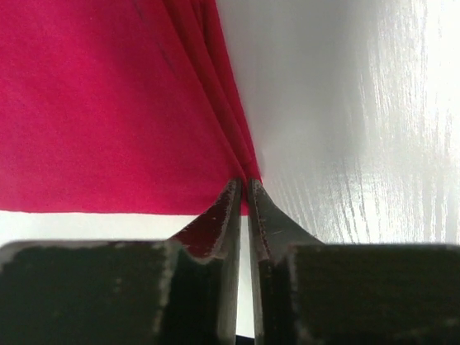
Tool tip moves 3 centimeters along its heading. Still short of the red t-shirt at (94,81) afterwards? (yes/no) Yes.
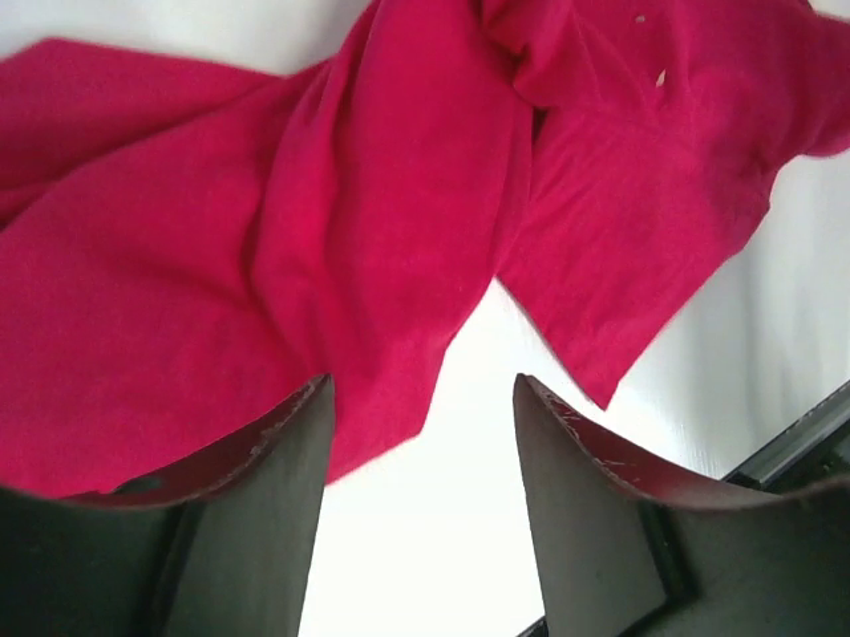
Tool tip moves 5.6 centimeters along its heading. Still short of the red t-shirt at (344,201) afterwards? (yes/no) Yes.
